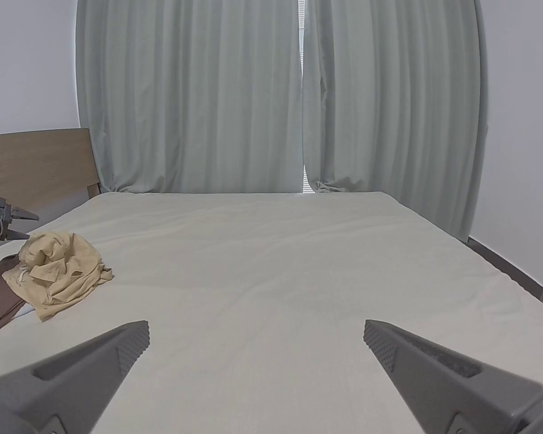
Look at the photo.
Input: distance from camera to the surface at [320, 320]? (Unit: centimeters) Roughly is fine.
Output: 46 cm
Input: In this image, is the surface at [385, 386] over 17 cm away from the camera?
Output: Yes
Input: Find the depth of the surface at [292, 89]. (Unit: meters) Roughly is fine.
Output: 1.26 m
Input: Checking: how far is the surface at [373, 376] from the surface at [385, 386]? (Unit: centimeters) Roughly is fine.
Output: 3 cm
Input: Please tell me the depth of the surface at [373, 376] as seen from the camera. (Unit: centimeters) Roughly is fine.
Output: 33 cm
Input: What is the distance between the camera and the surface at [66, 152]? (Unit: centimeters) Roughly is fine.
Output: 108 cm
